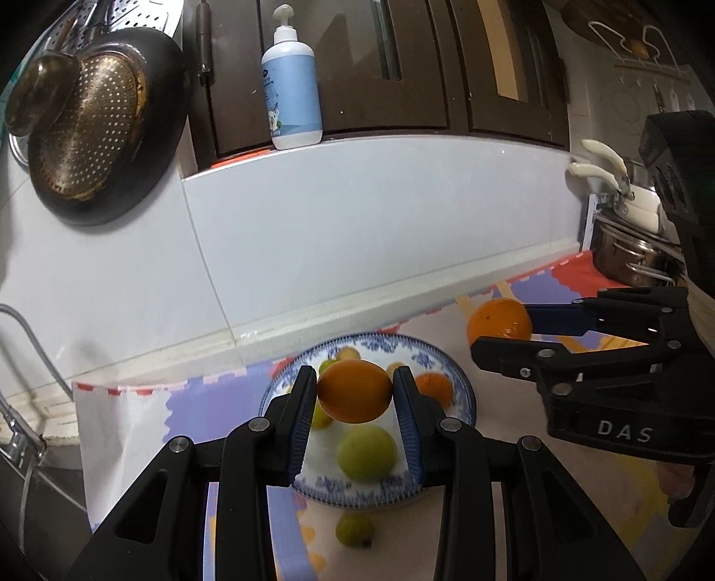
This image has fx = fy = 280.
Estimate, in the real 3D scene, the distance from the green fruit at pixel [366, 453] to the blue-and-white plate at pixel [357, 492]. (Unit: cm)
Around 3.8 centimetres.
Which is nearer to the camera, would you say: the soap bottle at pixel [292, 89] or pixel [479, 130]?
The soap bottle at pixel [292, 89].
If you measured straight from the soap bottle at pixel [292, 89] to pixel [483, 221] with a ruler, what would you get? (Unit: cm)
Around 31.3 centimetres.
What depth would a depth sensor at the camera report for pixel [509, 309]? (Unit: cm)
Around 13.6 centimetres.
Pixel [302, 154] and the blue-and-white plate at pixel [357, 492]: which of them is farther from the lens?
Pixel [302, 154].
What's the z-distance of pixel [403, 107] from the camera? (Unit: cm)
Around 31.3 centimetres.
